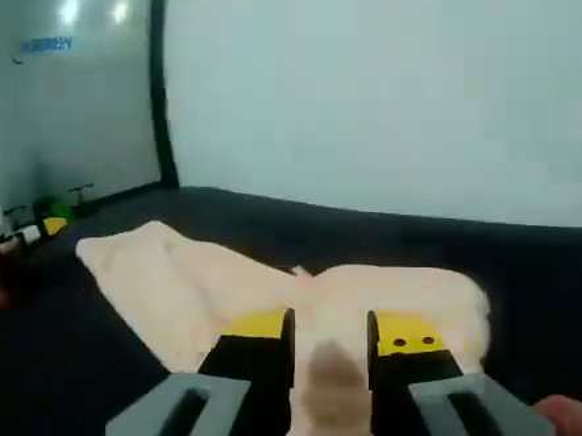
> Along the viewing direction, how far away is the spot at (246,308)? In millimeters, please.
253
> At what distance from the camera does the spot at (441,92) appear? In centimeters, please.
33.7
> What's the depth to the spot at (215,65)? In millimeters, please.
633
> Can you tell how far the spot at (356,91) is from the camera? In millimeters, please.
428
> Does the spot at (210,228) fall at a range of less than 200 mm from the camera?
nope
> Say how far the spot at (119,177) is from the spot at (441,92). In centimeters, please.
95.9
